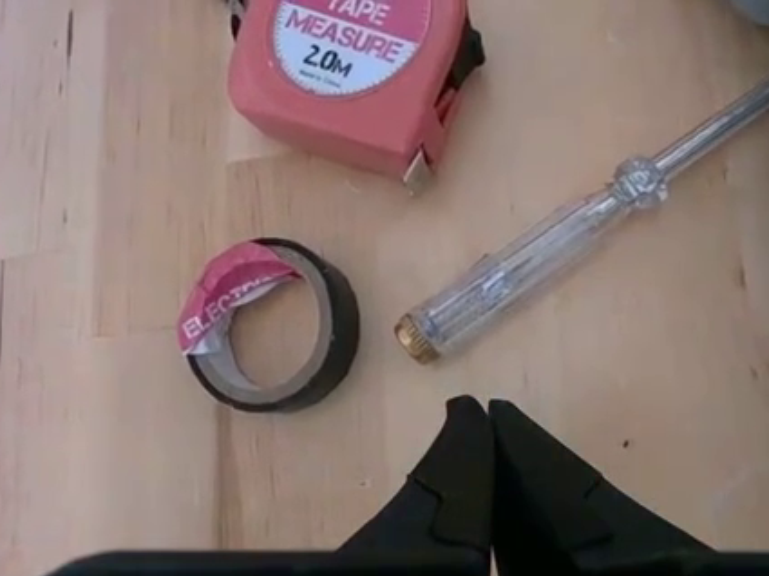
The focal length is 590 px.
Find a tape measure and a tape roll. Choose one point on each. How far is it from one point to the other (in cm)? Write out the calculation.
Tape measure: pixel (353, 67), depth ≈ 14.2 cm
Tape roll: pixel (265, 261), depth ≈ 14.7 cm
Offset in the image plane ≈ 5.2 cm
Depth offset = 14.7 − 14.2 = 0.5 cm
Distance = √(offset in the image plane² + depth offset²) = √(5.2² + 0.5²) = 5.2 cm
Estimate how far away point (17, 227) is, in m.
0.180
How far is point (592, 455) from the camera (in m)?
0.135
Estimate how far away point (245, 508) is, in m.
0.150
